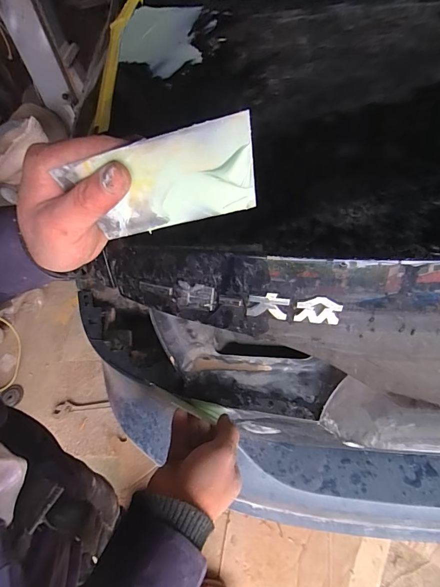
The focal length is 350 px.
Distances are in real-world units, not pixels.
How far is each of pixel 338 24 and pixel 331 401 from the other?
42.4 cm

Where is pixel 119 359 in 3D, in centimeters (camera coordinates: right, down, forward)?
(-14.3, 9.4, 49.6)

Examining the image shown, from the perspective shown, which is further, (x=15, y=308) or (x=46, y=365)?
(x=15, y=308)

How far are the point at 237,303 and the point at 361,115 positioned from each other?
0.207 meters

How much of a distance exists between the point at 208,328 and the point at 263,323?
0.134 meters

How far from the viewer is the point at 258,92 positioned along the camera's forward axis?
36.1cm

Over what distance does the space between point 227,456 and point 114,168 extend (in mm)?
289

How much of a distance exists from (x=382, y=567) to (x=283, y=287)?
1225 mm

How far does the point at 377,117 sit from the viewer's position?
311mm

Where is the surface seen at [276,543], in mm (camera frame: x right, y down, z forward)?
(178, 792, 1105)

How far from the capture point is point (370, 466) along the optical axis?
0.522 metres

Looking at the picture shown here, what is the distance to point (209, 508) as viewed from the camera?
32.4cm

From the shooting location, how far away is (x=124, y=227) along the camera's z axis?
288 mm

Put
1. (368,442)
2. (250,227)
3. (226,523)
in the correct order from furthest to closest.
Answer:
(226,523) → (368,442) → (250,227)

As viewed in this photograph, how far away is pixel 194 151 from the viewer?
227mm

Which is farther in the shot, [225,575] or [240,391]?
[225,575]

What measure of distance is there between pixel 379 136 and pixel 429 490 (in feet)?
1.607

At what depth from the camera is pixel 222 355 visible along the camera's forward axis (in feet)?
1.508

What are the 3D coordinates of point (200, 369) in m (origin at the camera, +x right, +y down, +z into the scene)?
(-0.026, 0.101, 0.466)

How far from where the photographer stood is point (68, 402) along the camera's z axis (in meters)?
1.453

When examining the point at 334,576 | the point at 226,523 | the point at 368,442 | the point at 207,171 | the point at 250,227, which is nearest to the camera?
the point at 207,171

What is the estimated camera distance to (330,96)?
1.108 feet

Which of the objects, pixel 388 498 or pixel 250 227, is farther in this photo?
pixel 388 498
